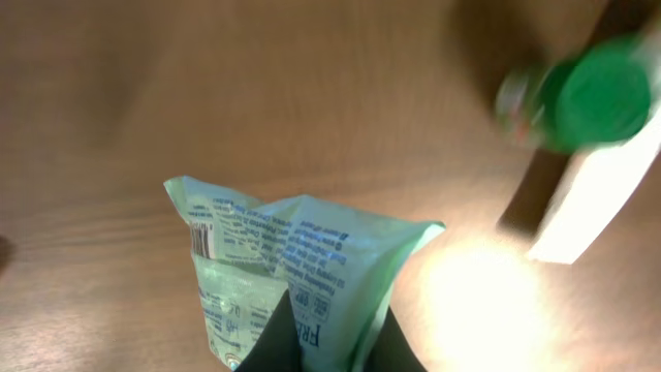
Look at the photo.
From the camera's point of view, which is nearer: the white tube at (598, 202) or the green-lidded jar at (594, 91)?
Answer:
the green-lidded jar
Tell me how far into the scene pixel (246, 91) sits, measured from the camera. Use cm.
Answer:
27.8 cm
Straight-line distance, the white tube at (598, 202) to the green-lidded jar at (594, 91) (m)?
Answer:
0.122 m
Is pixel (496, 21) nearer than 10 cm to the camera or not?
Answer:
no
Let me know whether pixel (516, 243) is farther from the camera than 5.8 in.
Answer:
yes
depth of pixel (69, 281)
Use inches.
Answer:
12.1 in
